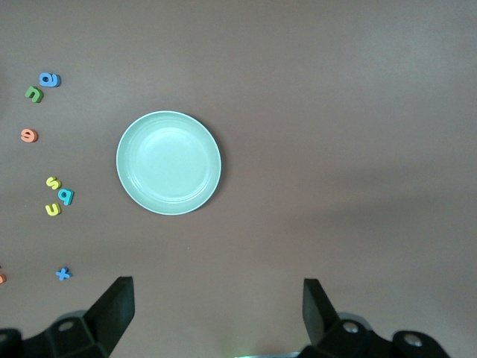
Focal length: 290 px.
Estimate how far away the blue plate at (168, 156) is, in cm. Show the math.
Physical size ≈ 19.8 cm
Edges: (116, 162), (220, 162)
Size in pixels = 220 - 116 = 104 px
Depth = focal length · physical size / size in pixels = 290 · 19.8 / 104 = 55.2 cm
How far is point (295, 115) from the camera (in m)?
0.545
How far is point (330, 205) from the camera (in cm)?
58.1
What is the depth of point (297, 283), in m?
0.619
